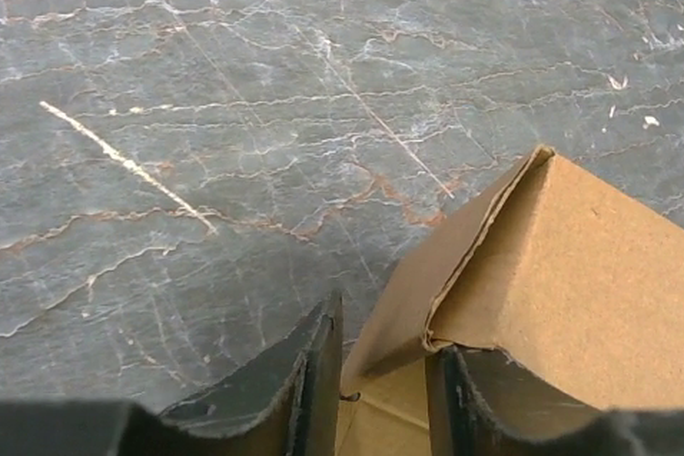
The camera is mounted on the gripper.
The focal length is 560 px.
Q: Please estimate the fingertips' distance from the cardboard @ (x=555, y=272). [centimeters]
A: Roughly 5.4cm
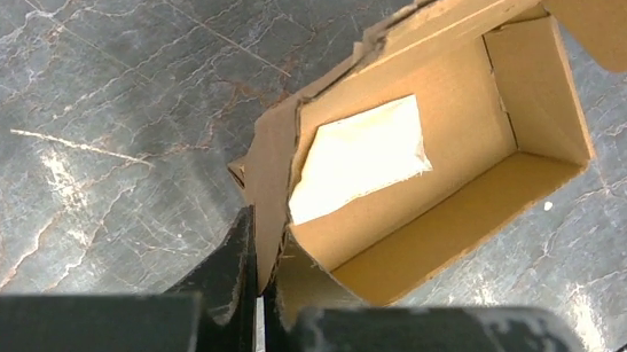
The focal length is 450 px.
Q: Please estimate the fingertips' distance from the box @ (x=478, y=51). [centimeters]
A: Roughly 20.3cm
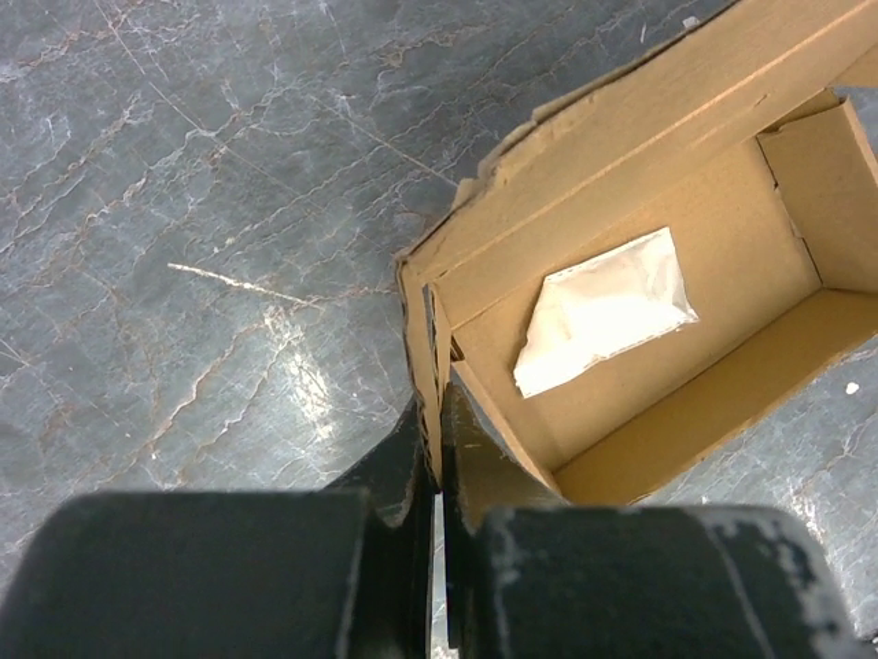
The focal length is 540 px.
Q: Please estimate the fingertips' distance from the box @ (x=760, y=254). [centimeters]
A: Roughly 19.9cm
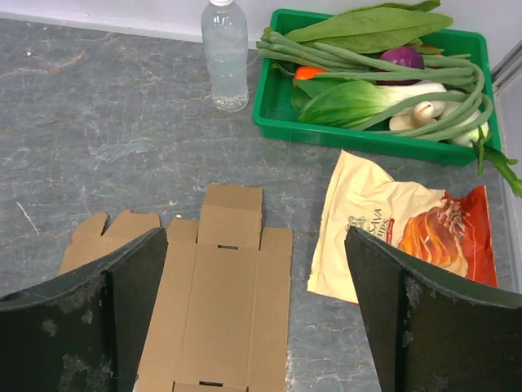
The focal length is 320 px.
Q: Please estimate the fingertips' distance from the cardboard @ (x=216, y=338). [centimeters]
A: Roughly 32.9cm
